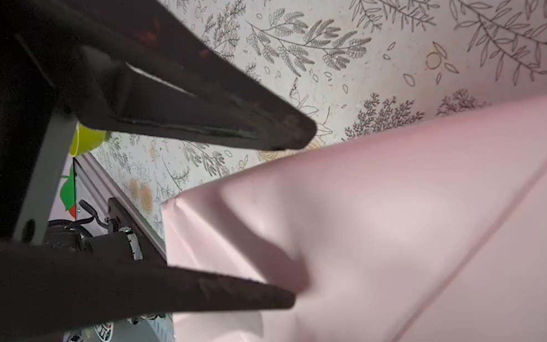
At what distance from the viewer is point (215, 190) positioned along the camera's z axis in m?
0.106

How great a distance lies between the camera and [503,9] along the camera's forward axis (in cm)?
16.7

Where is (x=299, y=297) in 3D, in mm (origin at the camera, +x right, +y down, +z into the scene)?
(6, 27, 85)

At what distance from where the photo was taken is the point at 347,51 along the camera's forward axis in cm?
22.6

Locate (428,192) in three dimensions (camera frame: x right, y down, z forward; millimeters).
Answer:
(25, 3, 62)

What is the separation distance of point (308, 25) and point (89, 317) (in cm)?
22.1

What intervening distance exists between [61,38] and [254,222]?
0.059m

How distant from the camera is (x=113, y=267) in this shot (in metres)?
0.065

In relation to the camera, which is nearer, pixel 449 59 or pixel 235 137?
pixel 235 137

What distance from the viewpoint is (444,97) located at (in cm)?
18.8

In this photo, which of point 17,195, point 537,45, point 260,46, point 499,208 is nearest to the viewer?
point 499,208

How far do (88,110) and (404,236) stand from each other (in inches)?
3.78

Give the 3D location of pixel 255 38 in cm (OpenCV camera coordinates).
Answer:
(-1.5, -9.2, 28.5)

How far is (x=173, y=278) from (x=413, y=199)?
0.046 m

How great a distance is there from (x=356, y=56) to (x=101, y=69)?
0.518ft

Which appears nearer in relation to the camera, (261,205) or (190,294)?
(190,294)

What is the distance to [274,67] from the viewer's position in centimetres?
27.3

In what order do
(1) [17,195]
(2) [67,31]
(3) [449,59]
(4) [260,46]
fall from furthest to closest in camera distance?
(4) [260,46] → (3) [449,59] → (1) [17,195] → (2) [67,31]

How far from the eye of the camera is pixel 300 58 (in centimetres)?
25.4

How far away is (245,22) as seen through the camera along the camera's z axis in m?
0.291

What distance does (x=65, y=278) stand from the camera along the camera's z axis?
0.061 m

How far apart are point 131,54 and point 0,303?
1.98 inches

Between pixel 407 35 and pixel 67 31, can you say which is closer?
pixel 67 31
